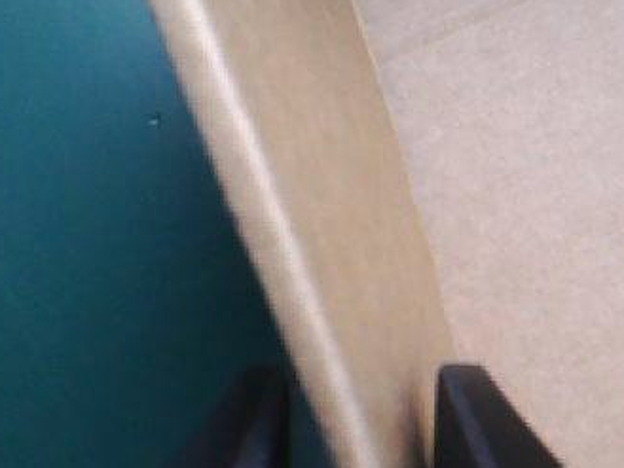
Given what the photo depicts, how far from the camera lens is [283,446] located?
4.23 inches

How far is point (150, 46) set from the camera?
0.202 m

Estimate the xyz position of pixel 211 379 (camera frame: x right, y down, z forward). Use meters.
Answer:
(-0.022, 0.032, 0.209)

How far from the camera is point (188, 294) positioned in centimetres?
20.7

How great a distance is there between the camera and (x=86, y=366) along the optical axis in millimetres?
208

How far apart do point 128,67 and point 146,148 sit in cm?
1.8

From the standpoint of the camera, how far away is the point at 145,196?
0.204 metres

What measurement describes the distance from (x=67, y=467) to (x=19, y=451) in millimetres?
11

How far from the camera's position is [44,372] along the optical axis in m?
0.208

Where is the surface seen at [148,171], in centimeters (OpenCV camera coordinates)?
(-3.5, -1.4, 20.4)

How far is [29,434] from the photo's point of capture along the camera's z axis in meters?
0.210

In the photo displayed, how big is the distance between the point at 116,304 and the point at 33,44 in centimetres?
5.8

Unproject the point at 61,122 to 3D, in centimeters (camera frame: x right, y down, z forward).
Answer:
(-5.3, -2.4, 20.3)

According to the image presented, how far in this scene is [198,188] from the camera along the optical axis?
8.03 inches

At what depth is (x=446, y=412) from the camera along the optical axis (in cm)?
10.5
